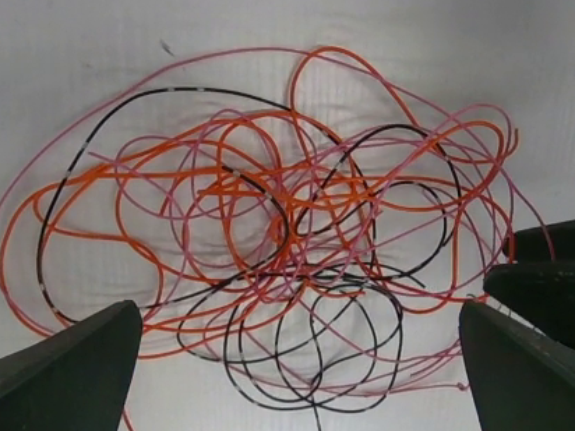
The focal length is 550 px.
farther from camera (the spot at pixel (186, 222) vs the spot at pixel (504, 401)): the spot at pixel (186, 222)
the spot at pixel (419, 380) distance to camera: 30.6 centimetres
the spot at pixel (253, 102) distance to camera: 24.8 centimetres
the spot at pixel (50, 28) camera distance: 22.4 centimetres
the spot at pixel (357, 194) depth estimate: 26.8 centimetres
